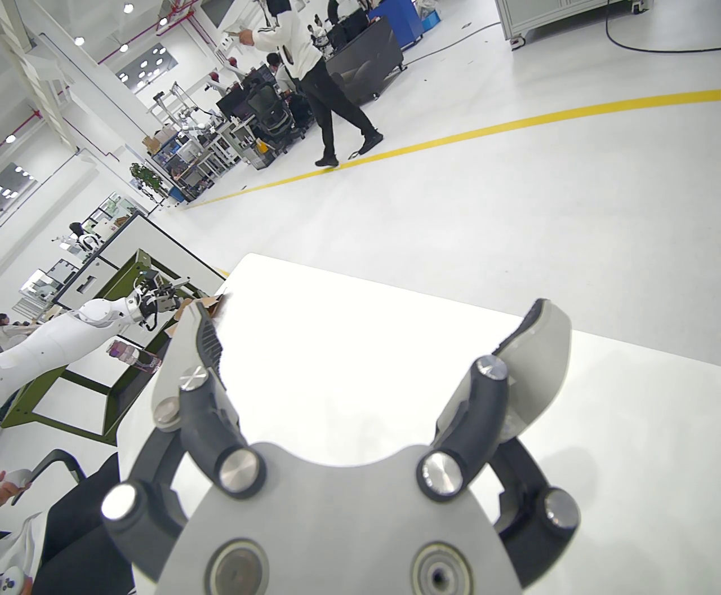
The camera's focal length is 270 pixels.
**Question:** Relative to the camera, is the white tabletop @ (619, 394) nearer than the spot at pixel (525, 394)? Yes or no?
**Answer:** no

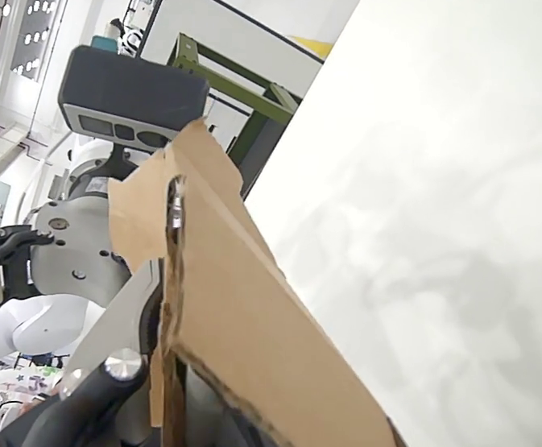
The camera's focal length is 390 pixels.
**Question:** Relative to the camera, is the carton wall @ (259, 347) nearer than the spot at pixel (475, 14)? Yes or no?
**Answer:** yes

